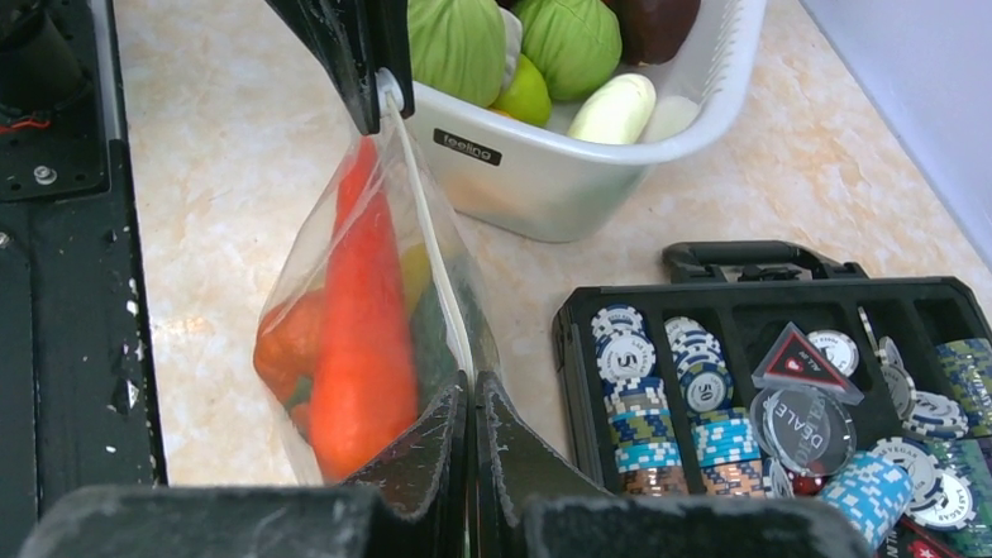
How big is the sideways gap from the hand to the pale vegetable at [613, 117], and which way in cm? right 10.3 cm
Give me the range from the camera to the pale vegetable at [613, 117]. (Unit: cm) 43.1 cm
If I wanted my jaws lined up with the white basket at [538, 182], how far would I slide sideways in cm? right 3.6 cm
